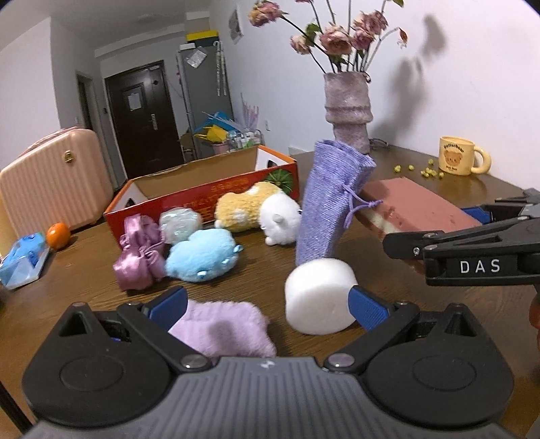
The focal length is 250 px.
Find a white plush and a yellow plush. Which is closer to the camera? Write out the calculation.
White plush: pixel (317, 288), depth ~ 16.7 cm
Yellow plush: pixel (237, 211), depth ~ 34.3 cm
Compare the depths: 16.7 < 34.3
Answer: white plush
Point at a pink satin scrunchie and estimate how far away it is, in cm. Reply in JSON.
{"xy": [139, 265], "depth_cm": 25.4}
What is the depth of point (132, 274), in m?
0.251
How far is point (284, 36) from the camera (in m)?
1.173
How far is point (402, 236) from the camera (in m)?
0.151
